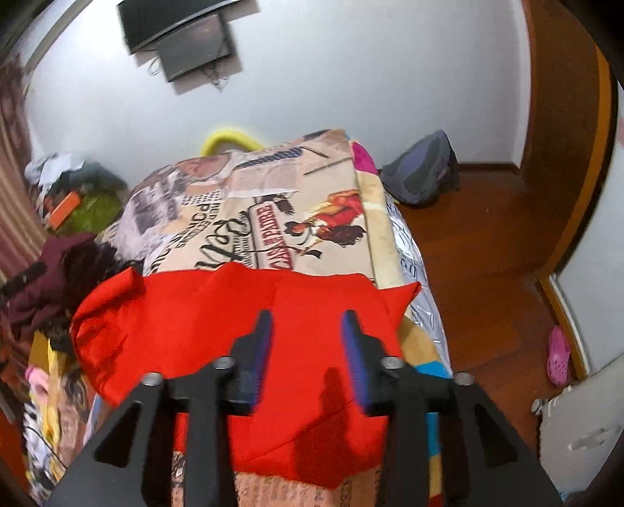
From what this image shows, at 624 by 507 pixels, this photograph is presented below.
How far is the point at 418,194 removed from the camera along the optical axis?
1125 millimetres

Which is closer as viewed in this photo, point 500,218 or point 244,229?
point 244,229

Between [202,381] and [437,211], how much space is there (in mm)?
1344

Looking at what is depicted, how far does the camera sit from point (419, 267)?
0.523 m

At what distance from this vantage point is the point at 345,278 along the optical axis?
0.295 m

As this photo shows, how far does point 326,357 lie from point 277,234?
30.3 cm

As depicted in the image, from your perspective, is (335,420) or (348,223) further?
(348,223)

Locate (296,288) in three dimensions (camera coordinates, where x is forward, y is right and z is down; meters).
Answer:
(0.271, -0.009, 0.034)

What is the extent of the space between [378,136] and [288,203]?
1045mm

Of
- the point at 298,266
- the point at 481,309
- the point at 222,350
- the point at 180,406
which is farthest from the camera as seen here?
the point at 481,309

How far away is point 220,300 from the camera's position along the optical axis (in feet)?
0.883

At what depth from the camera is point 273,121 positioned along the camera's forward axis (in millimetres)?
1174

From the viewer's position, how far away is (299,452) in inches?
5.22

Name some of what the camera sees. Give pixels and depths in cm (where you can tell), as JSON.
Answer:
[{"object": "grey backpack", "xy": [421, 172], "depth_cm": 107.9}, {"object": "pink shoe", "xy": [558, 355]}]

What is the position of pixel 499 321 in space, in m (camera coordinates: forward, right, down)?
(0.671, 0.753, 0.244)

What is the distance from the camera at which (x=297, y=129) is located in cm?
122.0

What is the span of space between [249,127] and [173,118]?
482 millimetres

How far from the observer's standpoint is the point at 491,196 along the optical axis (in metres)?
1.133
